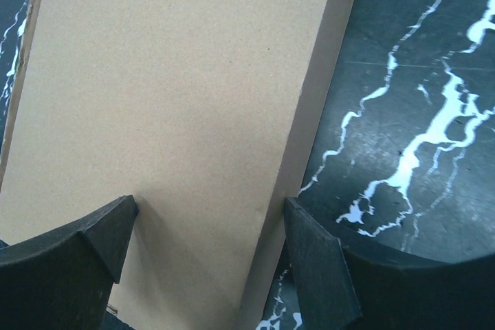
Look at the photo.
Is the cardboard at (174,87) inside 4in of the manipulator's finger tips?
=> Yes
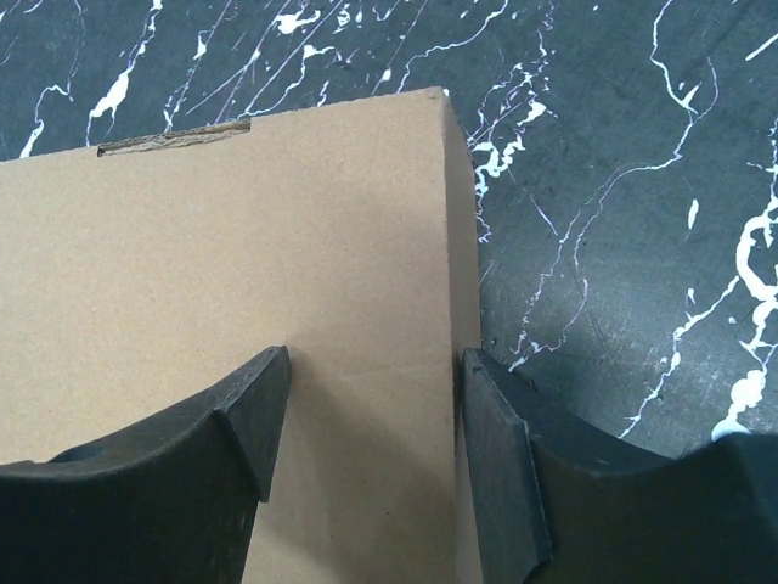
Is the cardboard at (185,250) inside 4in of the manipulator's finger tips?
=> Yes
